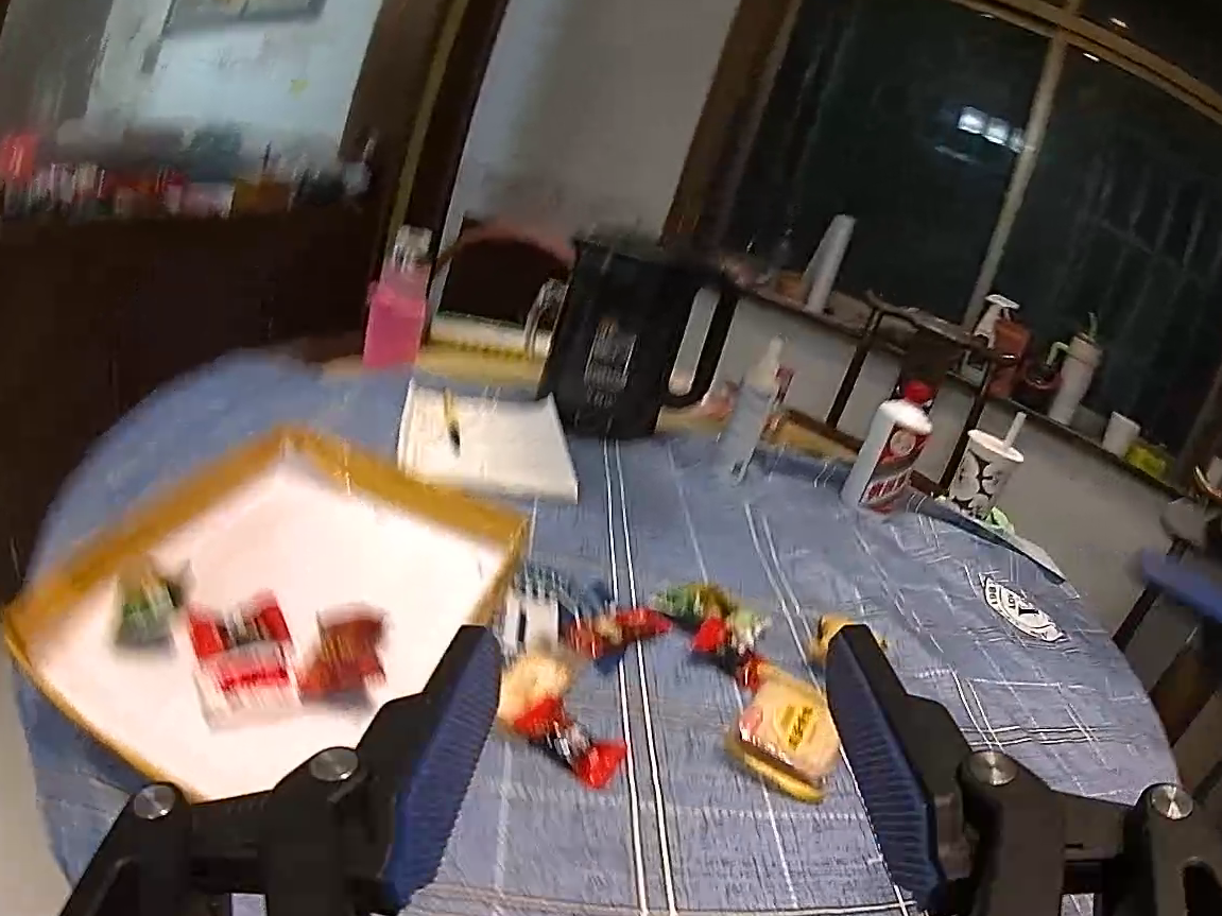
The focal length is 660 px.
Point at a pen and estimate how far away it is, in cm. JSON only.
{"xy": [453, 421], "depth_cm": 67.1}
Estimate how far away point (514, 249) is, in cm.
188.0
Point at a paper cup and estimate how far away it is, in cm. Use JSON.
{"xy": [986, 470], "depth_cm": 82.3}
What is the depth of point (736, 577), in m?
0.581
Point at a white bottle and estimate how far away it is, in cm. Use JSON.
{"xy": [756, 417], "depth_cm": 74.0}
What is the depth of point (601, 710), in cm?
38.4
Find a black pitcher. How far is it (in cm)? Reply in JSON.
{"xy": [626, 348], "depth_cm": 72.5}
